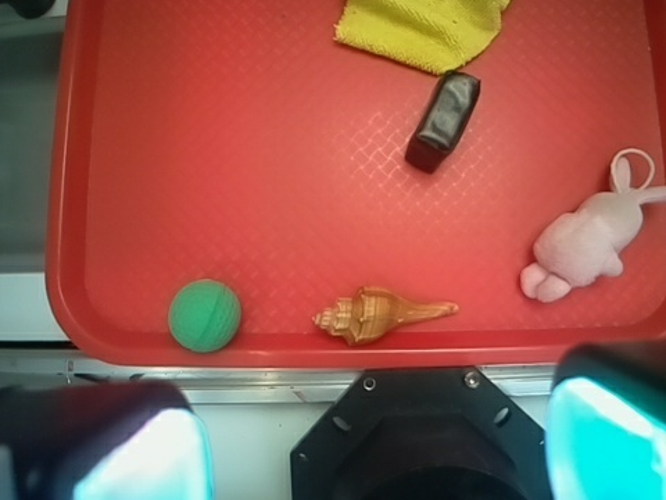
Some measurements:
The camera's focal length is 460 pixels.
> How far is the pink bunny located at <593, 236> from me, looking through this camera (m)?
About 0.255 m.
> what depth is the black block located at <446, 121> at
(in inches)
Roughly 10.0 in from the viewpoint.
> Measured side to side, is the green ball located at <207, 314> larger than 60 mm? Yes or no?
No
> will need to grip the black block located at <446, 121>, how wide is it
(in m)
My estimate is 0.024 m.
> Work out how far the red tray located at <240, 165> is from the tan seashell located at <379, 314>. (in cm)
Just about 12.8 cm.
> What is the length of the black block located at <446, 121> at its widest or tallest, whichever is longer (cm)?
Best guess, 6.3 cm.
